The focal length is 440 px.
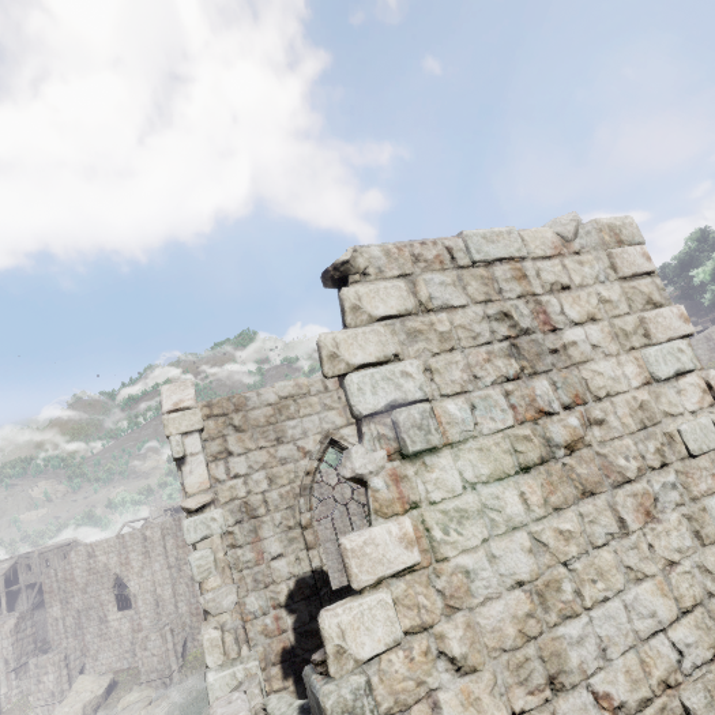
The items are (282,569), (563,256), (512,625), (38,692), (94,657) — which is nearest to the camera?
(512,625)

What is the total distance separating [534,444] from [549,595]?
1275 millimetres

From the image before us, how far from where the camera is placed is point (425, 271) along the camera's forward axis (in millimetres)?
4369

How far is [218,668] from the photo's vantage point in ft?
15.5

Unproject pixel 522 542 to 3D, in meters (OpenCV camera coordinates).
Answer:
(1.42, 1.61, 3.80)

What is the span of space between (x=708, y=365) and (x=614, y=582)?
61.6 meters

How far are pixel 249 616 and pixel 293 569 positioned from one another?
41.5 inches

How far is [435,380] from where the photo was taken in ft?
13.2

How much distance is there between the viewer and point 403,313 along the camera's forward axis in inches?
161

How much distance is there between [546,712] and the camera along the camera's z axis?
11.2 ft

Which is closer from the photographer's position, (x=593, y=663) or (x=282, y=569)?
(x=593, y=663)

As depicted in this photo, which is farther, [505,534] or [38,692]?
[38,692]

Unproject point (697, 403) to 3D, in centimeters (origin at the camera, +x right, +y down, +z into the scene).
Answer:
(386, 53, 504)

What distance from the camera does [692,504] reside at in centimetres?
455

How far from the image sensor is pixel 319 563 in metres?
8.39

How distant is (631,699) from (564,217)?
4.78 metres

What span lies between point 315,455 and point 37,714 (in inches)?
1525

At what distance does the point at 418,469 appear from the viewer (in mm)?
3697

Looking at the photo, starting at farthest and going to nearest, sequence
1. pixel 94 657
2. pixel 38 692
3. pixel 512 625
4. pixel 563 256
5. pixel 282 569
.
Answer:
pixel 94 657
pixel 38 692
pixel 282 569
pixel 563 256
pixel 512 625

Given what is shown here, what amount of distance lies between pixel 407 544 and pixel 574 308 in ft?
10.4

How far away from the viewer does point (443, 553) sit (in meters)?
3.54

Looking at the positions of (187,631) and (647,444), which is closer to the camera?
(647,444)

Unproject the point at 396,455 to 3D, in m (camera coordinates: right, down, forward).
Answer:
(0.33, 0.83, 3.67)
